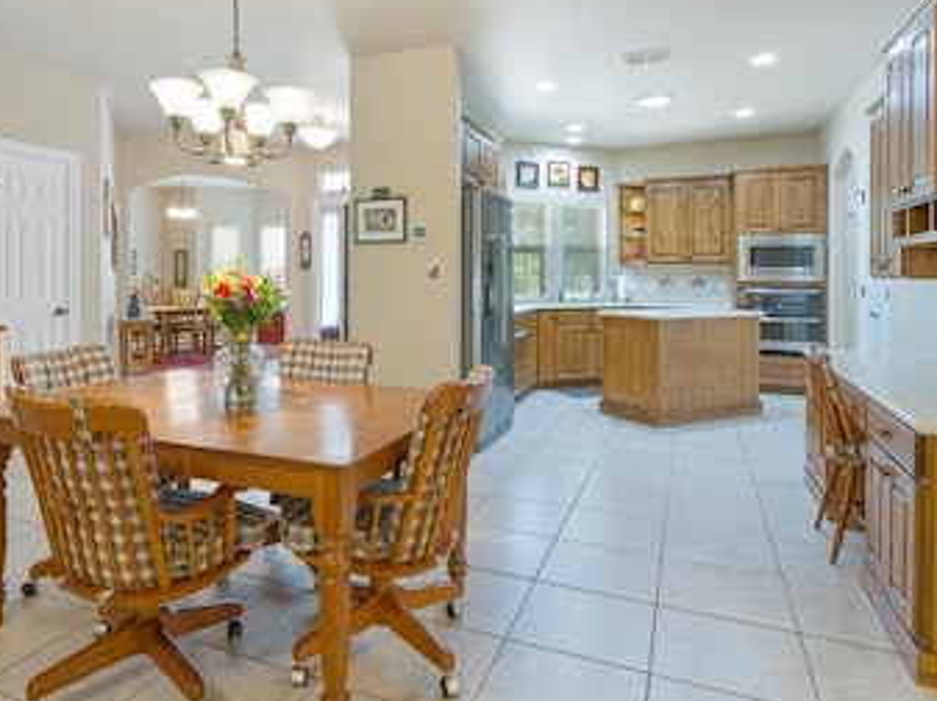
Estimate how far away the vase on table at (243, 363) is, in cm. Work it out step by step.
Opposite edges: (243, 330), (234, 411)
Real size ≈ 30.4 cm
Size in pixels = √((243 − 234)² + (411 − 330)²) = 81 px
Focal length ≈ 680 px
Distance from the camera = focal length × real size ÷ size in pixels = 680 × 30.4 ÷ 81 = 255.2 cm
